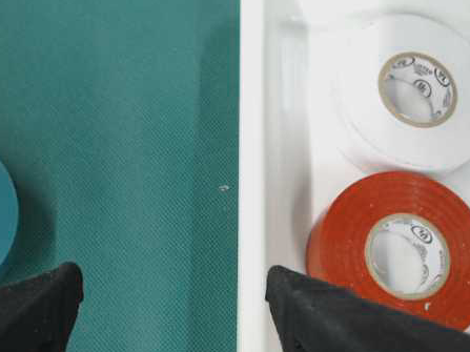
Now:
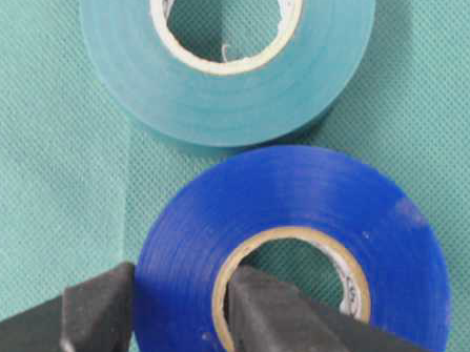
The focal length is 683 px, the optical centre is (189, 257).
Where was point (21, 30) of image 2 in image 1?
out of view
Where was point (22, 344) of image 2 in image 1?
on the gripper
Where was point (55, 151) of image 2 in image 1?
out of view
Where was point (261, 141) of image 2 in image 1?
out of view
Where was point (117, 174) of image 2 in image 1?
out of view
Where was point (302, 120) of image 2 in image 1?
out of view
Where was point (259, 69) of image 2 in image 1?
out of view
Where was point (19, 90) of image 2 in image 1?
out of view
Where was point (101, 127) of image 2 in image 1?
out of view
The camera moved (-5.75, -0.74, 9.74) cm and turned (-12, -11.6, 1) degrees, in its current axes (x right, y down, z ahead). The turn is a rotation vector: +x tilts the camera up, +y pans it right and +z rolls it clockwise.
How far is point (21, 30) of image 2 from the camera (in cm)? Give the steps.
Same point in image 1: out of view, so can't triangulate
Estimated depth ~ 18.8 cm
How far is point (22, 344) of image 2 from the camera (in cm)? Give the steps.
Same point in image 1: it moves with the camera, so can't triangulate
Estimated depth ~ 9.7 cm
